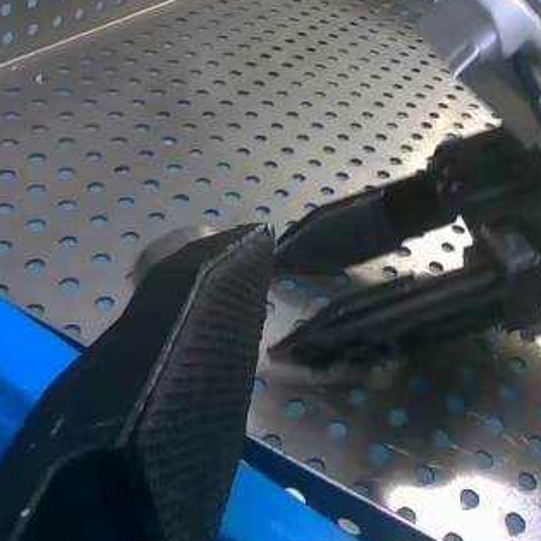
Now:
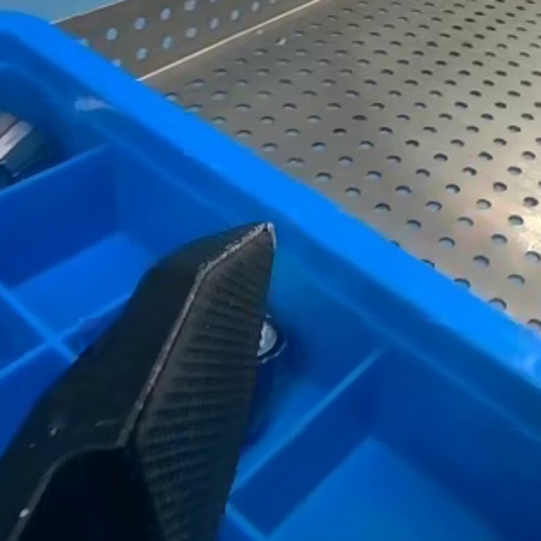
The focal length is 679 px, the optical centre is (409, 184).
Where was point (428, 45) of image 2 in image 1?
[231, 74]
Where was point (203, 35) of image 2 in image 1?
out of view
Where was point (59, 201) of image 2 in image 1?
out of view
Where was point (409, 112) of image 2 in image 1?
[205, 146]
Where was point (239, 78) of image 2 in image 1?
[6, 110]
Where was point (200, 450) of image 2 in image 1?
on the gripper
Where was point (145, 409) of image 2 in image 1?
on the gripper
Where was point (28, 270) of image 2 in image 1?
out of view
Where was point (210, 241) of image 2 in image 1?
on the gripper
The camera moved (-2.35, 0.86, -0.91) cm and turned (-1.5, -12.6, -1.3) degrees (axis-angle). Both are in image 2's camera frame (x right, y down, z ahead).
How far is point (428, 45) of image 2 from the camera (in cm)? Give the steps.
In image 1: (231, 74)
Lens distortion: small
Without the rotation = (231, 74) rotated by (1.5, 12.6, 1.3) degrees = (386, 57)
Shift in x = 386 − 428 = -42 px
Pixels from centre = 386 − 409 = -23 px
Depth = (focal length × move right − pixels from centre × move ahead) / shift = (679 × (-2.35) − (-23) × (-0.91)) / (-42) = (-1595.65 − 20.93) / (-42) = -1616.58 / (-42) = 38.5 cm
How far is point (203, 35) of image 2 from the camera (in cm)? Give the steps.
In image 1: out of view, so can't triangulate
Estimated depth ≈ 33.9 cm
